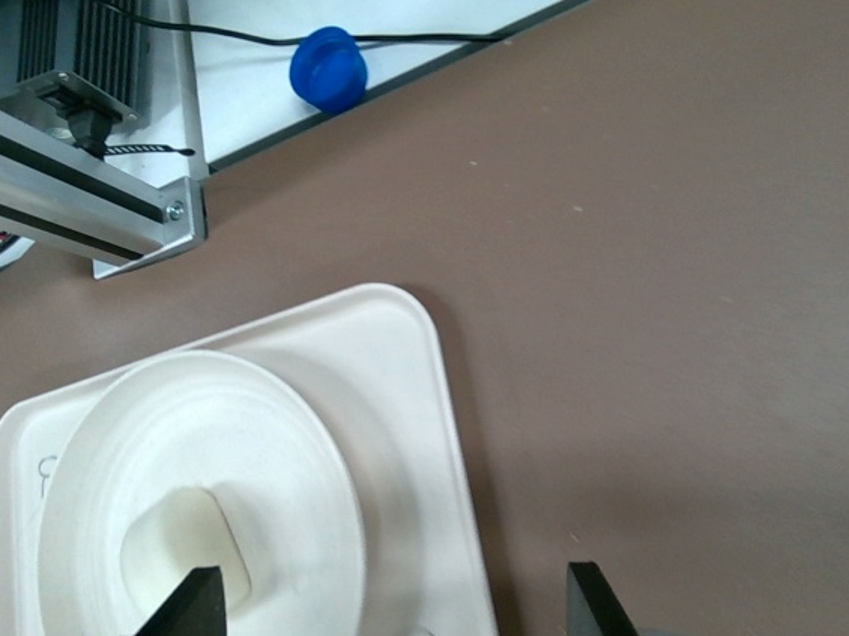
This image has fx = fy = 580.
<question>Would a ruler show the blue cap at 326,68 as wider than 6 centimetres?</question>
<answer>no</answer>
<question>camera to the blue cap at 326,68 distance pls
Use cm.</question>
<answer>30 centimetres</answer>
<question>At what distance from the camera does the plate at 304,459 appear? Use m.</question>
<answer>0.29 metres</answer>
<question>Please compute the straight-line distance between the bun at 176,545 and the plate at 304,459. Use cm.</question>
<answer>7 centimetres</answer>
